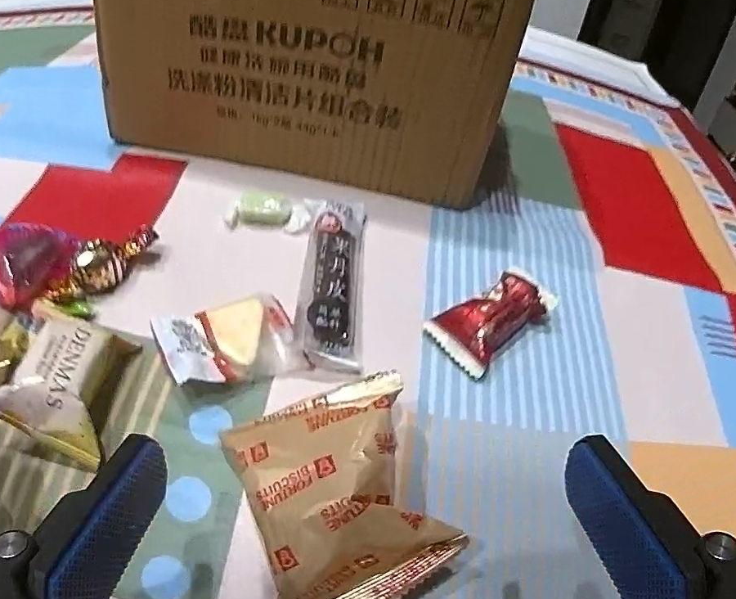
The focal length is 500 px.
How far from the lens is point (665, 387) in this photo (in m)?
0.23

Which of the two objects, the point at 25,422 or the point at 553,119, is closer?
the point at 25,422

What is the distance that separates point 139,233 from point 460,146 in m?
0.17

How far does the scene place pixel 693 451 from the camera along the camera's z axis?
20.2 cm

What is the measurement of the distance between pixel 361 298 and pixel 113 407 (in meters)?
0.12

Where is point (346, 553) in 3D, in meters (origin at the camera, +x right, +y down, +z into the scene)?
(-0.006, 0.072, 0.131)

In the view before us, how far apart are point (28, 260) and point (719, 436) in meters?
0.34

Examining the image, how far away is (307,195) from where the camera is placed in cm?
28.1

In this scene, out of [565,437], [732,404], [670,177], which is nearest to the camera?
[565,437]

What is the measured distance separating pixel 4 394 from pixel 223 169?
0.18m

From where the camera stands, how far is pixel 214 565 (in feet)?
0.49

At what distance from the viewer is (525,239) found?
279 mm

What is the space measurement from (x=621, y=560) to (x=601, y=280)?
21.8cm

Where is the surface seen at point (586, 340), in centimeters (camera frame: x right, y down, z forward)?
(11.1, 2.1, 24.0)

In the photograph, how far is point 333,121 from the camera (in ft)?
0.84

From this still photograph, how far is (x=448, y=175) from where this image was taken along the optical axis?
0.881 feet

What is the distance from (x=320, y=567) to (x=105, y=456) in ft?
0.31

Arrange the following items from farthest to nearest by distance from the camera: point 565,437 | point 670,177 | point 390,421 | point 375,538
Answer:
point 670,177 → point 565,437 → point 390,421 → point 375,538

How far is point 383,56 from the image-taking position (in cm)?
22.3

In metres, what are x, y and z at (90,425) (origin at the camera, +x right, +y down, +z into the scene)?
(-0.100, 0.046, 0.158)

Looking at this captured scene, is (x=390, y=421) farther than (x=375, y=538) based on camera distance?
Yes

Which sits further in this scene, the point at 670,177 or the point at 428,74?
the point at 670,177

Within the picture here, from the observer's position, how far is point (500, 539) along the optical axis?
169 mm
